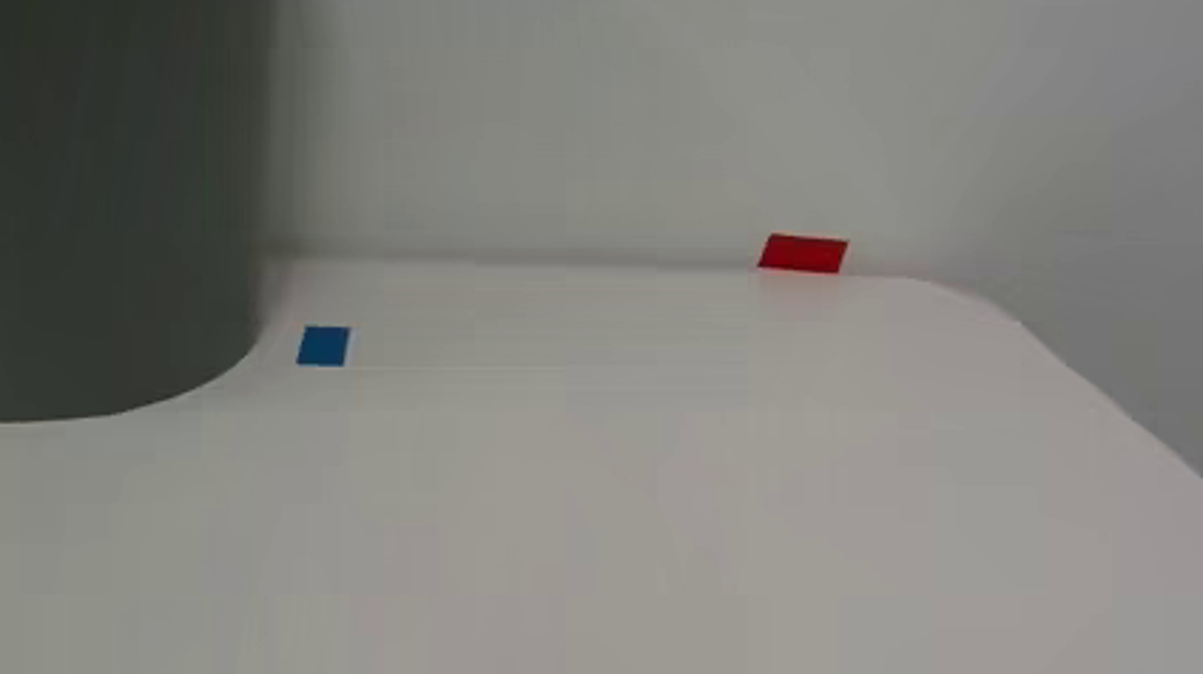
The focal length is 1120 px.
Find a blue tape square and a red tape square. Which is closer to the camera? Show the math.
Blue tape square: pixel (322, 345), depth ≈ 46.2 cm
Red tape square: pixel (800, 251), depth ≈ 58.8 cm
Depths: 46.2 < 58.8
Answer: blue tape square
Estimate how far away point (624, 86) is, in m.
0.533
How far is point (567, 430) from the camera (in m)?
0.415
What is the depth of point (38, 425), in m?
0.386
